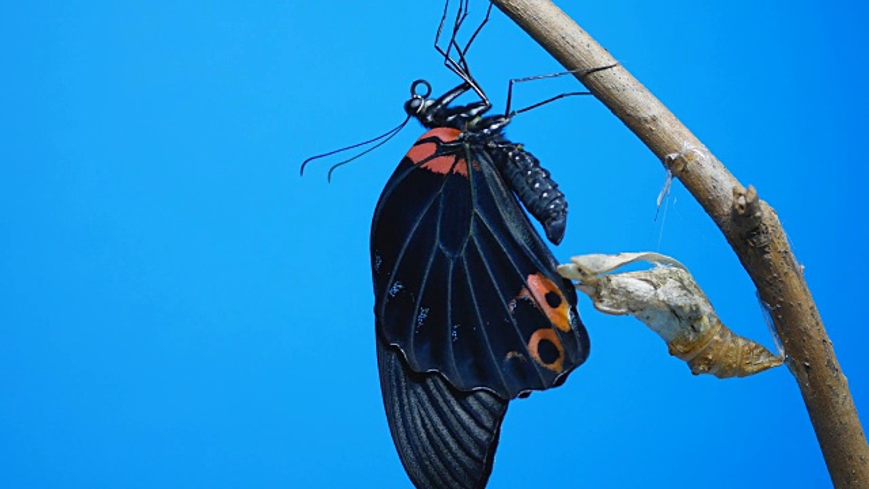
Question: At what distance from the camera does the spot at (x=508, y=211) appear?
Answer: about 10.2 inches

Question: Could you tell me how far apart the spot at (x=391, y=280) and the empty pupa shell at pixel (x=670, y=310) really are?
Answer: about 2.0 inches

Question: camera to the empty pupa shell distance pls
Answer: about 9.7 inches

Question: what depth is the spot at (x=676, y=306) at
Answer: about 9.6 inches

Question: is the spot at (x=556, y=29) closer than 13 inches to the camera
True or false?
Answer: true

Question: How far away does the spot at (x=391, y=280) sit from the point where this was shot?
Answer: about 10.4 inches

